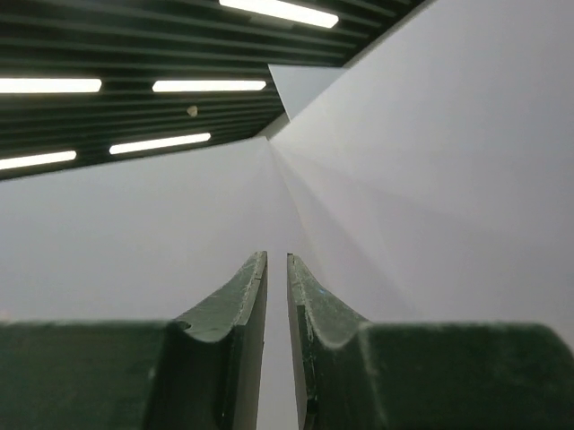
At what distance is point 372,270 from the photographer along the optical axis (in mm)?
877

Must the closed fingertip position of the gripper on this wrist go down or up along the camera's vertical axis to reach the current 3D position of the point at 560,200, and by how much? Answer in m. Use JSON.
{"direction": "up", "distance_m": 0.047}

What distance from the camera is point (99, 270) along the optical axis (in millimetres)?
734

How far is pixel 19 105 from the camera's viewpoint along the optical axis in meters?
3.57

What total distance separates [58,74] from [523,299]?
171.88 inches

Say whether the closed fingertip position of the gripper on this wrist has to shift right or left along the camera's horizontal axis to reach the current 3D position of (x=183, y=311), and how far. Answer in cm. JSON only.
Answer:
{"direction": "left", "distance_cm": 21.5}

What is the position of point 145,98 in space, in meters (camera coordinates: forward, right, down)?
(4.264, -1.637, -1.467)

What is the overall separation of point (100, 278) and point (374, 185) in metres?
0.63

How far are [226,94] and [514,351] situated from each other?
5.17 m

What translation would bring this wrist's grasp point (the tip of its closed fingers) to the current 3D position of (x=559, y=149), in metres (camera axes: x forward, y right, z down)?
(0.401, 0.444, -0.128)

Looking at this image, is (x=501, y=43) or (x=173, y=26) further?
(x=173, y=26)

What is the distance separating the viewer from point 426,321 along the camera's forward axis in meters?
0.80

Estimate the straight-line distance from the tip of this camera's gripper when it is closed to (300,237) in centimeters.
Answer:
89.3

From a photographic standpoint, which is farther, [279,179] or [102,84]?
[102,84]

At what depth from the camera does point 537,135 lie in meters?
0.57

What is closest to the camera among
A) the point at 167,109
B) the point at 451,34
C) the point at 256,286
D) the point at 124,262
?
the point at 256,286

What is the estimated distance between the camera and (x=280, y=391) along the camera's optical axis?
2.639 ft

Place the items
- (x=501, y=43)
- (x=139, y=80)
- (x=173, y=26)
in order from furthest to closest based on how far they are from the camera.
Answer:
(x=139, y=80) > (x=173, y=26) > (x=501, y=43)

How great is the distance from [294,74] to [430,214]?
168.3cm

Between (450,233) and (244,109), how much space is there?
4980 mm

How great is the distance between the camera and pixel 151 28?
366.2 centimetres

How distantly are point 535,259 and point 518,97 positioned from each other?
281 mm

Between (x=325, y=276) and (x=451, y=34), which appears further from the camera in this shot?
(x=325, y=276)

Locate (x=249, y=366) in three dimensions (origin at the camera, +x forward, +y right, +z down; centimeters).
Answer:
(8.2, -0.7, 3.5)

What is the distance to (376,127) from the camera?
0.78m

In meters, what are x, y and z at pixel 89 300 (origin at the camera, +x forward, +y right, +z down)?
(0.704, -0.385, 0.166)

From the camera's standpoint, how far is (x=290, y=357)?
0.86 m
